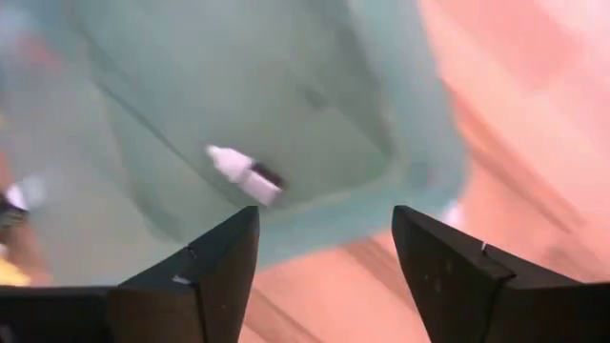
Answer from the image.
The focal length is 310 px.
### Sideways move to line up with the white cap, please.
4.9 centimetres left

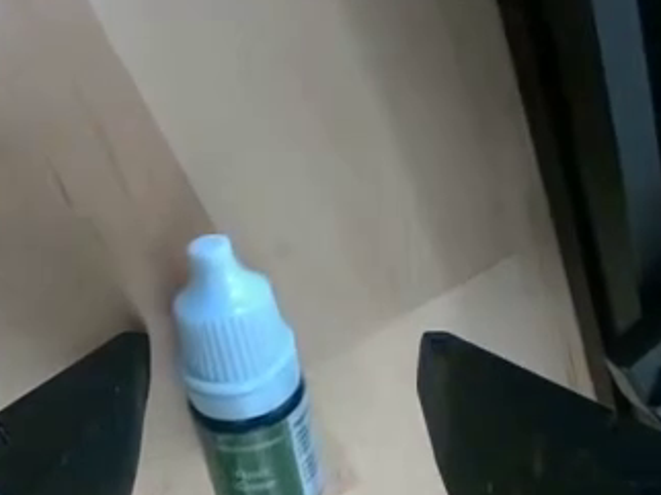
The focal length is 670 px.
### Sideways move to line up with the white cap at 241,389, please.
0.9 centimetres left

